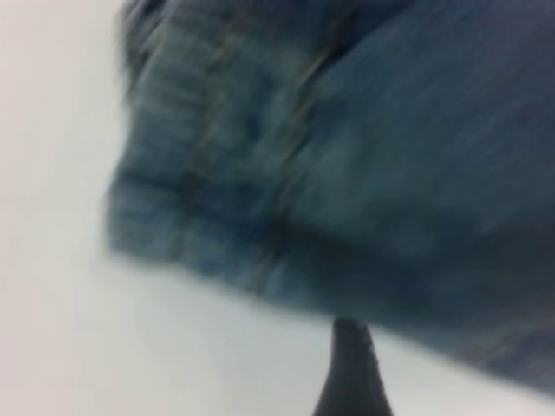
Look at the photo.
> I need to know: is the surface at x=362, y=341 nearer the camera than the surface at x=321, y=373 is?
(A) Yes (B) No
A
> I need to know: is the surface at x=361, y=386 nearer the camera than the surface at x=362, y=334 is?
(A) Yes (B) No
A
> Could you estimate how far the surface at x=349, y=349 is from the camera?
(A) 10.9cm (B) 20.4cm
A
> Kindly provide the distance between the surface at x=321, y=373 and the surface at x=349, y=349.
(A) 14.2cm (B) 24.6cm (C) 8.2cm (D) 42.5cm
A
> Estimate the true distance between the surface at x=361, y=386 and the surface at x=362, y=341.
1.9cm
